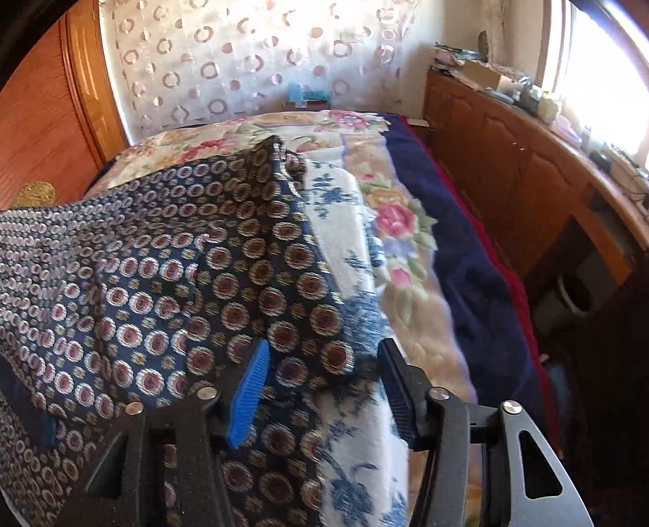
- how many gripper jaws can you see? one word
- Two
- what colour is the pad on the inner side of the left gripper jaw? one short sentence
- It's blue.
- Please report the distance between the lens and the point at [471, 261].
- 57.3 cm
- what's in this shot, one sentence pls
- A gripper is in front of a bed piled with patterned and floral fabrics, with a cluttered wooden cabinet along the right side under a bright window.
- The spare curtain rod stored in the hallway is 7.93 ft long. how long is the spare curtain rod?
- 7.93 ft
